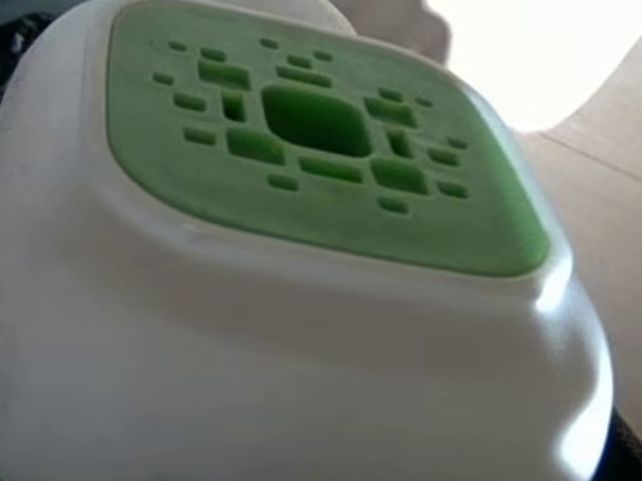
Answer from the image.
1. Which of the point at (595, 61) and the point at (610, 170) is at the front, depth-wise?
point at (595, 61)
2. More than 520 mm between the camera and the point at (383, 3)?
no
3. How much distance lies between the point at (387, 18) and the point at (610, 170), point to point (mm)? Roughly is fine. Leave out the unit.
973
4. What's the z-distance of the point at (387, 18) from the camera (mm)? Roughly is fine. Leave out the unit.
310
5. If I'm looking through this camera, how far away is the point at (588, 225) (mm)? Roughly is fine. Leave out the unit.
1270
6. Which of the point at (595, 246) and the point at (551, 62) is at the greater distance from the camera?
point at (595, 246)
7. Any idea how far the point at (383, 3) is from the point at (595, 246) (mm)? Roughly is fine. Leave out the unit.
1031
